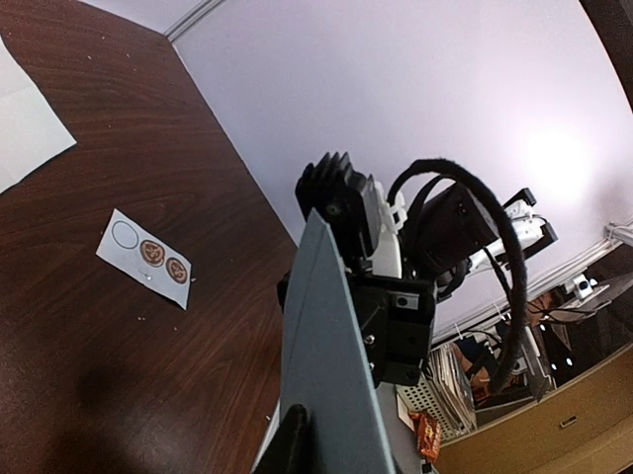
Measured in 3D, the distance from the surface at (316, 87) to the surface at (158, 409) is 26.5in.
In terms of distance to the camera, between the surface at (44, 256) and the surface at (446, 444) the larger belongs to the surface at (446, 444).
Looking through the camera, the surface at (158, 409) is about 9.2in away.
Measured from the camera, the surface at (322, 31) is 25.2in away.
